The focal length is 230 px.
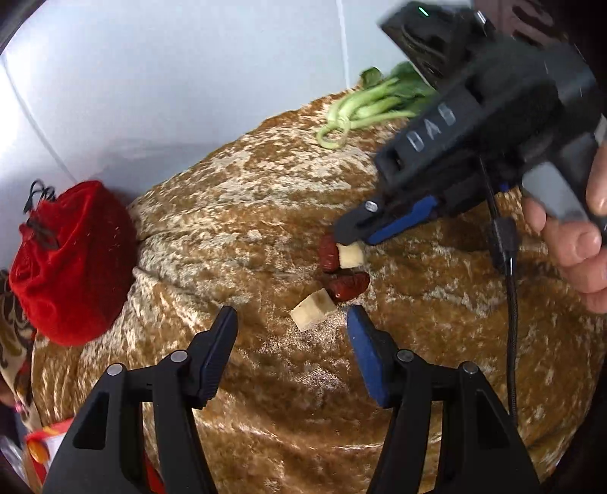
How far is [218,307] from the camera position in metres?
0.153

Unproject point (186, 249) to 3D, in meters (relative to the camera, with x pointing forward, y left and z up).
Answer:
(0.182, 0.089, 0.001)

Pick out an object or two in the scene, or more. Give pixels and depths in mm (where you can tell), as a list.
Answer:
- red velvet drawstring pouch (70, 262)
- mottled golden-brown plush cloth (247, 198)
- wrinkled dark red date (349, 286): 146 mm

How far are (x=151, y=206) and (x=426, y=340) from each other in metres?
0.281

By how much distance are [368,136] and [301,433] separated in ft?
0.908

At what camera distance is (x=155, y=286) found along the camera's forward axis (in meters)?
0.157

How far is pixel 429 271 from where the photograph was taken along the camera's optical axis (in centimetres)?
14.7

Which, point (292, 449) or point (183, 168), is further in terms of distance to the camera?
point (183, 168)

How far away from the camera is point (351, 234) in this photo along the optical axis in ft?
0.435

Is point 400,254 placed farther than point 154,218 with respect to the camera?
No

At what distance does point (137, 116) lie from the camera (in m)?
0.184

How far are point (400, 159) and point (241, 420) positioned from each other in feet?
0.513

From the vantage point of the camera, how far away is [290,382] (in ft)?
0.411

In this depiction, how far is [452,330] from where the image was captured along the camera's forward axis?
0.122 meters

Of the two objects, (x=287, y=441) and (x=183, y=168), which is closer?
(x=287, y=441)

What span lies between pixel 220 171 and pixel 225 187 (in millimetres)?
26

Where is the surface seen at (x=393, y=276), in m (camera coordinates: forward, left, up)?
(0.151, -0.070, -0.019)

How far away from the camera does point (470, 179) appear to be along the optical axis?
0.108 m
